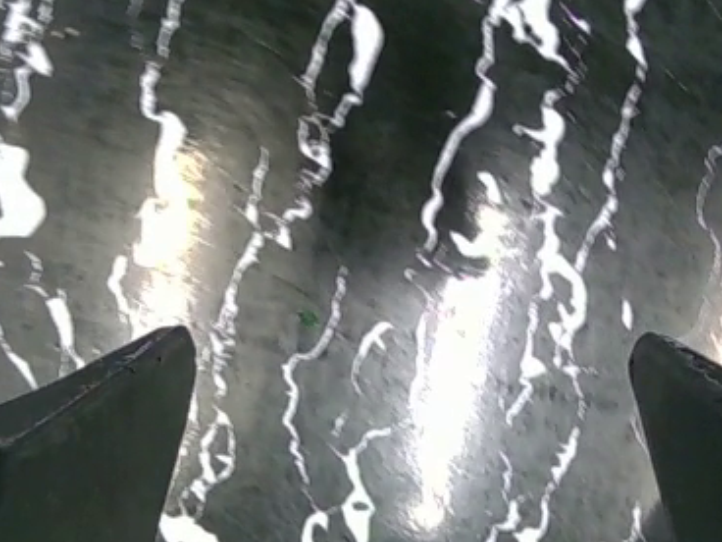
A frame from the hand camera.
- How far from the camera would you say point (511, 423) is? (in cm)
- 28.2 centimetres.
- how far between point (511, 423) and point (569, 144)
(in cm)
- 10.4 centimetres.
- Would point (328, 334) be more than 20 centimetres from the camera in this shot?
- Yes.
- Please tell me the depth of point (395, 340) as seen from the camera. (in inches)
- 10.8 inches.
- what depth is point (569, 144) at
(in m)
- 0.260 metres.
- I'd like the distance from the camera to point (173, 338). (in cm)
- 14.1 centimetres.
